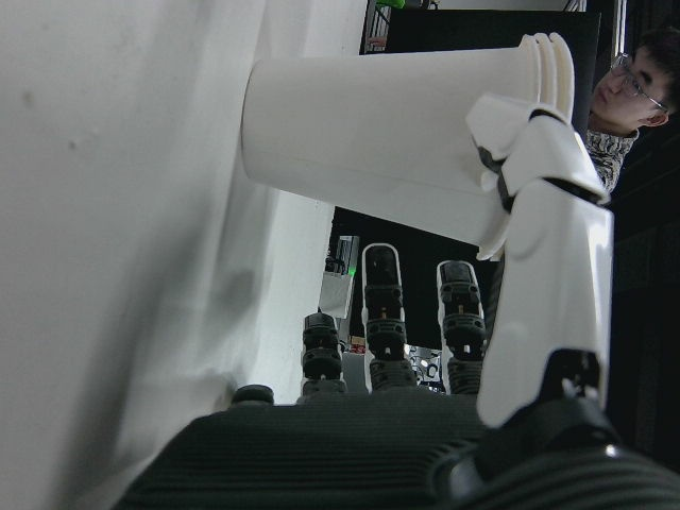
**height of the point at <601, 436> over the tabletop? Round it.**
10 cm

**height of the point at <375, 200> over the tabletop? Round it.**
6 cm

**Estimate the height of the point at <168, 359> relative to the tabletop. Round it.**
0 cm

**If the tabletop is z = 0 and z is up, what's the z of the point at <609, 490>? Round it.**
10 cm

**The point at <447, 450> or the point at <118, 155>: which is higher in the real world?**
The point at <447, 450>

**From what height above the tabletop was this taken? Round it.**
6 cm

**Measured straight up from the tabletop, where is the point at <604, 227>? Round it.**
10 cm

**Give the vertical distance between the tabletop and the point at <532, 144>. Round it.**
9 cm

